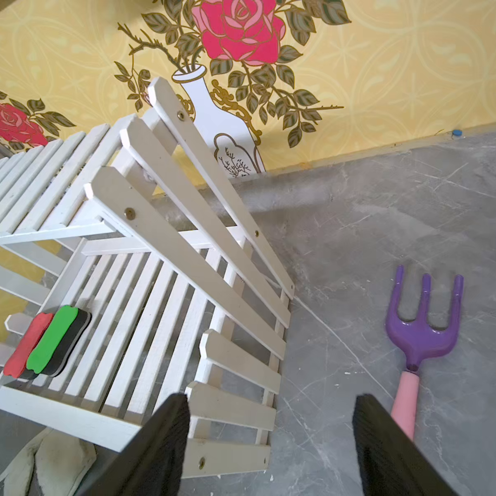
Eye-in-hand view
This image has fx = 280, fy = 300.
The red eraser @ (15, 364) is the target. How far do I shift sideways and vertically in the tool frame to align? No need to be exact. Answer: Move the gripper 29 cm left and 16 cm down.
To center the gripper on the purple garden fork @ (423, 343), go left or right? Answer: I'm going with right.
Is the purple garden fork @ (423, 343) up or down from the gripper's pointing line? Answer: Move down.
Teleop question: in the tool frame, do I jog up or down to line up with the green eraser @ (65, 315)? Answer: It's down in the gripper's frame.
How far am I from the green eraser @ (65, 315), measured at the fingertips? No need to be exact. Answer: 33 cm, roughly.
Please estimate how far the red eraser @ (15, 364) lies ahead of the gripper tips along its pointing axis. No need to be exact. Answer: About 16 cm, forward only.
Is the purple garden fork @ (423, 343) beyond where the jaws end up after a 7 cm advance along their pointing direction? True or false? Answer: True.
